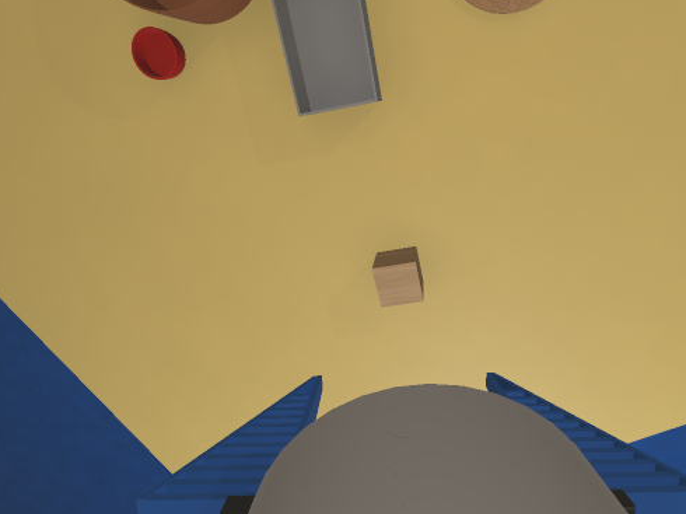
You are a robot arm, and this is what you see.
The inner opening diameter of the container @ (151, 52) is 3.3 cm.
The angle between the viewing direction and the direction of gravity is 25°.
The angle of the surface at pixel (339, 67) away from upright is 90°.
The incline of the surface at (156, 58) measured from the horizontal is 1°.
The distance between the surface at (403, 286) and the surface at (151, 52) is 27.0 cm.
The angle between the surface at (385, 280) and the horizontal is 0°.
